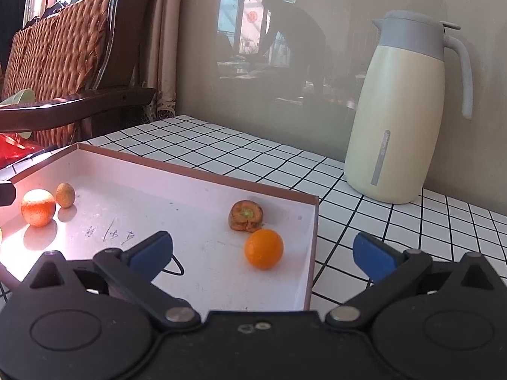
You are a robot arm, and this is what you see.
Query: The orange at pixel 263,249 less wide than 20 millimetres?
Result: No
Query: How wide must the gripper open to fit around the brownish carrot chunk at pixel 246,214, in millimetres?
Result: Approximately 33 millimetres.
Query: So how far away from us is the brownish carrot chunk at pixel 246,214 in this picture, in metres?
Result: Depth: 0.279 metres.
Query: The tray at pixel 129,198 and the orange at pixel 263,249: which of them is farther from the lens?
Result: The tray, by depth.
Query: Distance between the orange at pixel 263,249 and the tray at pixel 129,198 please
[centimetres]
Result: About 18.0 centimetres, straight-line.
